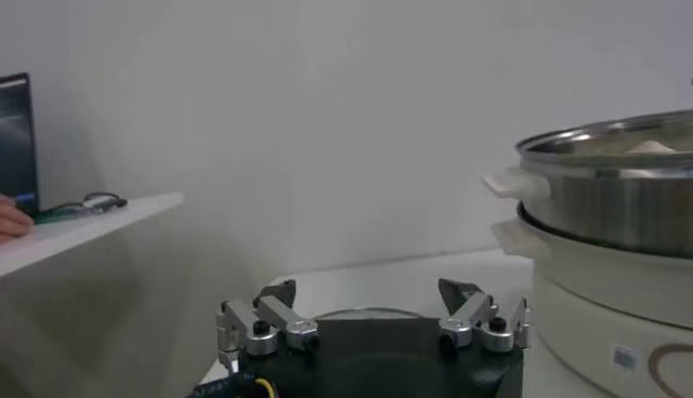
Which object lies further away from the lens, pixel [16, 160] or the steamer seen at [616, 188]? Pixel [16, 160].
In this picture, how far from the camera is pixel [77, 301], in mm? 788mm.
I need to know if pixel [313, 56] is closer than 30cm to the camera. No.
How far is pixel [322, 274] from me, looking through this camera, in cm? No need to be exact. 70cm.
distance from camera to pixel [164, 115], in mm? 675mm.
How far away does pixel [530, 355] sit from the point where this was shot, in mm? 380mm.
